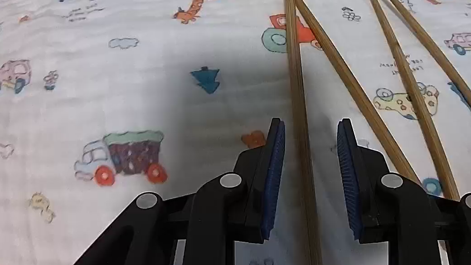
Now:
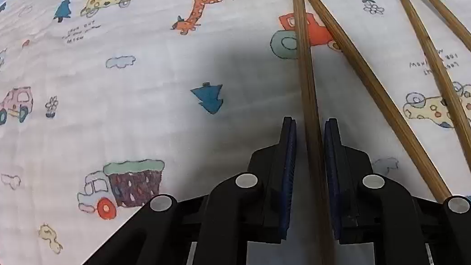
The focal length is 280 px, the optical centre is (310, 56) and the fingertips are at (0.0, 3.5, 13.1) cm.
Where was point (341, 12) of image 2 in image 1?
[323, 16]
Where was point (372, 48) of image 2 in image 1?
[348, 49]
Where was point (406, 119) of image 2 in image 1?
[376, 109]
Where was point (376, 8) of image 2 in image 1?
[353, 16]
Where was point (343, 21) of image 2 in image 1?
[324, 24]
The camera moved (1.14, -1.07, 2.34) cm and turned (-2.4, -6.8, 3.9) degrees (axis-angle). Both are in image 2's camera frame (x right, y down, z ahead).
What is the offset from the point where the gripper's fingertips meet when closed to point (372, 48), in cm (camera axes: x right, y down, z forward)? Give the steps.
In image 1: (348, 49)
Lens distortion: small
With the camera's turn undone = (348, 49) rotated by (2.4, 6.8, -3.9) degrees = (382, 33)
Parallax in y = 33 - 48 = -15 px
Pixels from centre = 33 - 56 = -23 px
Depth = (focal length * move down - pixels from centre * move ahead) / parallax = (280 * (-1.07) - (-23) * 2.34) / (-15) = (-299.6 - (-53.82)) / (-15) = -245.78 / (-15) = 16.4 cm
Right of the camera = (x - centre x) * depth / focal length = (372 - 310) * 16.4 / 280 = 3.6 cm
Down from the camera = (y - centre y) * depth / focal length = (48 - 56) * 16.4 / 280 = -0.5 cm
From the fingertips = (right, down, depth) - fingertips = (3.6, -0.5, 16.4) - (0.0, 3.5, 13.1) = (3.6, -4.0, 3.3) cm
Between the fingers? no
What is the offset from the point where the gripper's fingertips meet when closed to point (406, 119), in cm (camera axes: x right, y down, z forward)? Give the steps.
In image 1: (376, 109)
Lens distortion: too large to triangulate
Depth by eye: about 13.6 cm
Right of the camera: about 4.9 cm
Down from the camera: about 3.2 cm
From the fingertips = (right, down, depth) - fingertips = (4.9, 3.2, 13.6) - (0.0, 3.5, 13.1) = (4.9, -0.3, 0.5) cm
Between the fingers? maybe
